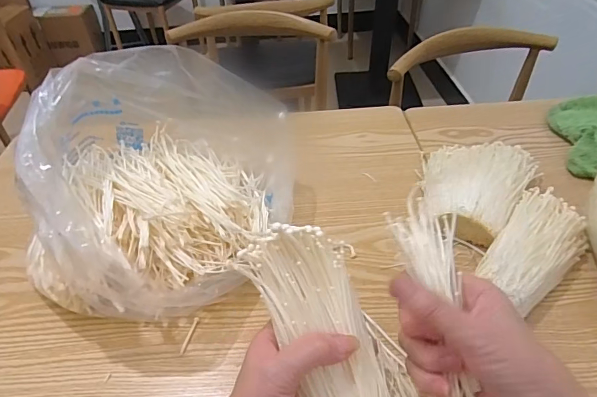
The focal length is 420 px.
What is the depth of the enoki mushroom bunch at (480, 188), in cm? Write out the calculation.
Endpoints: (423, 175), (539, 175)
Actual span ≈ 13.0 cm
Span in the image = 539 - 423 = 116 px
Depth = focal length · actual span / span in the image = 420 · 13.0 / 116 = 47.1 cm
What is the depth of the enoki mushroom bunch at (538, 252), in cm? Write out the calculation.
Endpoints: (574, 206), (500, 289)
Actual span ≈ 10.4 cm
Span in the image = √((574 - 500)² + (289 - 206)²) = 111 px
Depth = focal length · actual span / span in the image = 420 · 10.4 / 111 = 39.4 cm
